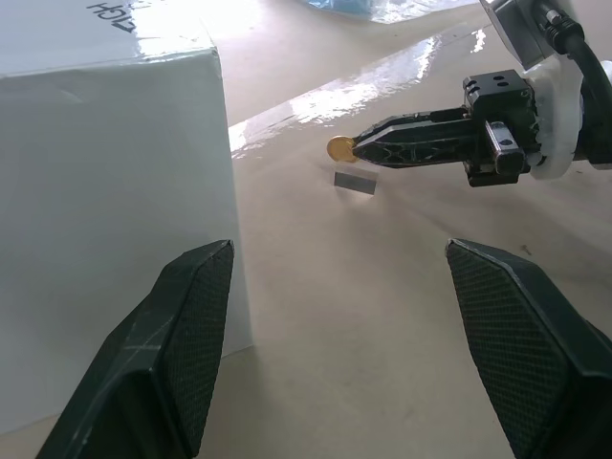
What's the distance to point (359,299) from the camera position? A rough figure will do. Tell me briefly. Point (359,299) sits about 185mm away.
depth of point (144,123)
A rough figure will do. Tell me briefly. About 80mm from the camera.
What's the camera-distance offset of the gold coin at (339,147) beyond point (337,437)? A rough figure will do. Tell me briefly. by 98mm
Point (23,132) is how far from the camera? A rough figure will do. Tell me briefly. Around 70mm.
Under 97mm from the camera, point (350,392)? Nope
